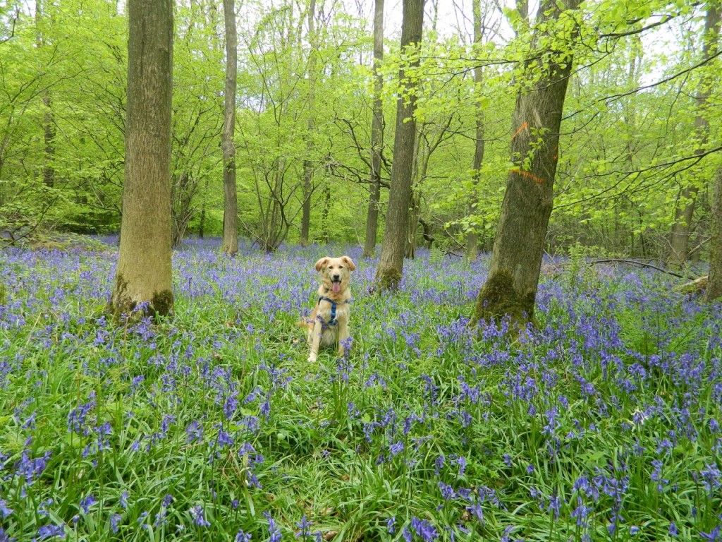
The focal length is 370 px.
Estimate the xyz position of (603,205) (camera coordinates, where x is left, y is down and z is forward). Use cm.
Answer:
(-401, -109, 618)

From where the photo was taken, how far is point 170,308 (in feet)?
15.1

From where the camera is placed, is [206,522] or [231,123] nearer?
[206,522]

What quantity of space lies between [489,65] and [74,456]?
5304 mm

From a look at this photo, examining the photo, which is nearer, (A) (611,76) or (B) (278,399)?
(B) (278,399)

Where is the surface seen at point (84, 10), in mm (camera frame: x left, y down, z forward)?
(8205, -7723, 11109)

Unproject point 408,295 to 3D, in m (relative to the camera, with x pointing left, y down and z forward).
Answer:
(-0.89, 0.45, 6.98)

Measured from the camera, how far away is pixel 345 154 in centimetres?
1531

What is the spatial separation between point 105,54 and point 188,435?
13.1 meters

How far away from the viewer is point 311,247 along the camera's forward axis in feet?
64.5

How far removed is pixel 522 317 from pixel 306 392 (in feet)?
9.35

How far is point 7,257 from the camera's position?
7637 mm

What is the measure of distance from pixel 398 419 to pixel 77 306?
4118 mm

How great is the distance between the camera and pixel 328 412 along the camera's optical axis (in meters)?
3.05

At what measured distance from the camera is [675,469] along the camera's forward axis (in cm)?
230

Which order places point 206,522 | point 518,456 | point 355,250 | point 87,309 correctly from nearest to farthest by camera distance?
point 206,522, point 518,456, point 87,309, point 355,250

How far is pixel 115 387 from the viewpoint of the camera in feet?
9.82

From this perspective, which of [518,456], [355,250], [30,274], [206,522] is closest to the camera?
[206,522]

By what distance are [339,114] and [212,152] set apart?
5.26m

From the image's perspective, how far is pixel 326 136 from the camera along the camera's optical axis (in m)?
12.9

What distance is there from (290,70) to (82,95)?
7161mm

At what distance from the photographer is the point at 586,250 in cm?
925

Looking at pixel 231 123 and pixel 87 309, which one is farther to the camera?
pixel 231 123
